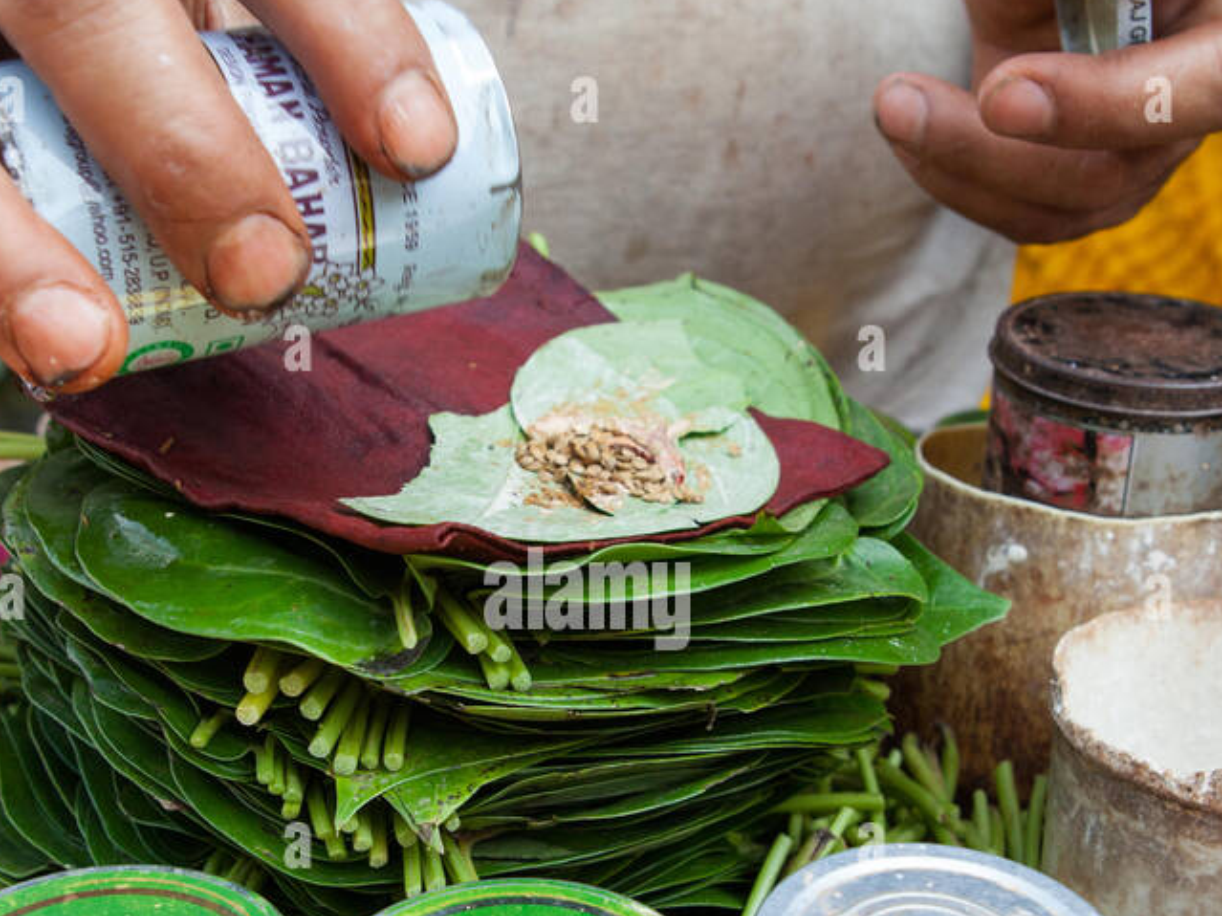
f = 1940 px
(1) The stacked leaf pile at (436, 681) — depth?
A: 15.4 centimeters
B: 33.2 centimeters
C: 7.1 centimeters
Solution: B: 33.2 centimeters
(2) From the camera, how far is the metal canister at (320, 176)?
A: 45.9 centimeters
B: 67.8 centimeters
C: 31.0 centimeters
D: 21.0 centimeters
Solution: C: 31.0 centimeters
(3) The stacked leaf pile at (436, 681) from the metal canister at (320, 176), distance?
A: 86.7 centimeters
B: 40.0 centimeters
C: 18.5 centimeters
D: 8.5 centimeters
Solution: D: 8.5 centimeters
